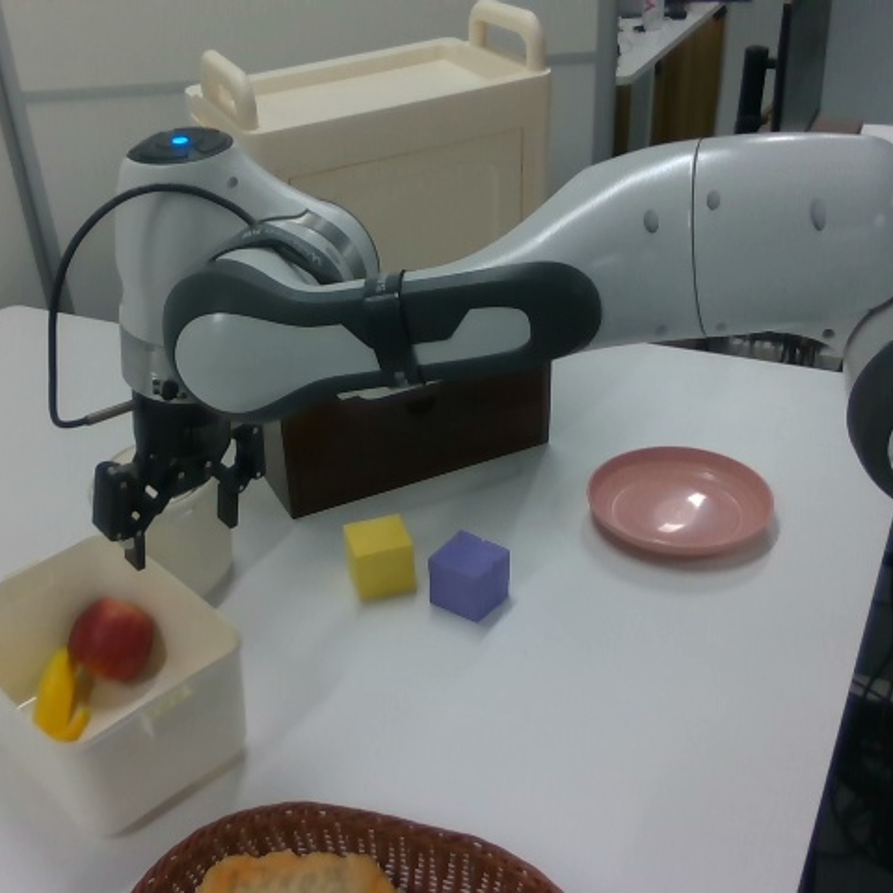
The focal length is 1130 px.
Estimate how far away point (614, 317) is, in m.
0.618
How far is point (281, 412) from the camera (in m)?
0.681
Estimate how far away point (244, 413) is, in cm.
67.9
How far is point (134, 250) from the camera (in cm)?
74.1
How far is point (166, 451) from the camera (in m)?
0.839
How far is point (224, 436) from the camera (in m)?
0.856
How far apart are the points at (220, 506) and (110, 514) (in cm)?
12.9
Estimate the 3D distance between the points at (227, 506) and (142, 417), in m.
0.147
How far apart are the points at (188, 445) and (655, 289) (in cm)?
36.9
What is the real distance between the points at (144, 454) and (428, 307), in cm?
31.4
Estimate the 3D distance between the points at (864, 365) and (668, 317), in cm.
10.2
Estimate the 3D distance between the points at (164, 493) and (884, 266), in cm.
52.0
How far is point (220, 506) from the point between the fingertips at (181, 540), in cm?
4.5
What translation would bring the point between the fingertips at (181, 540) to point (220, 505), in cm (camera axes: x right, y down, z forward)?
3.1, -2.8, 1.8
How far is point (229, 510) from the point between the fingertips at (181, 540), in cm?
4.7
